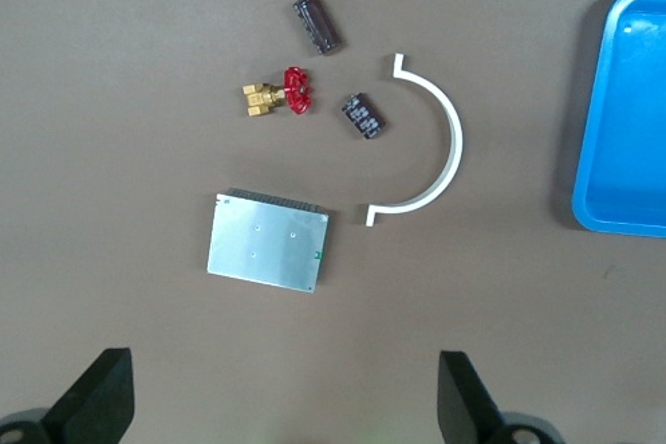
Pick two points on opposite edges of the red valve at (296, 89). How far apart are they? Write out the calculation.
Actual span ≈ 5.1 cm
Edge pixels: (294, 67), (300, 113)
Span in the image = √((300 − 294)² + (113 − 67)²) = 46 px
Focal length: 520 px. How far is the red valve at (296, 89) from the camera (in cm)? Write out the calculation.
Distance from the camera = focal length × actual span ÷ span in the image = 520 × 5.1 ÷ 46 = 57.7 cm
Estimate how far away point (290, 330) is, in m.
0.667
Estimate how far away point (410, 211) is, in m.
0.623
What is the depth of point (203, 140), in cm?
61.9
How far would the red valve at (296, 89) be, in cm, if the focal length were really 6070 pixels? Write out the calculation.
Distance from the camera = focal length × actual span ÷ span in the image = 6070 × 5.1 ÷ 46 = 673.0 cm
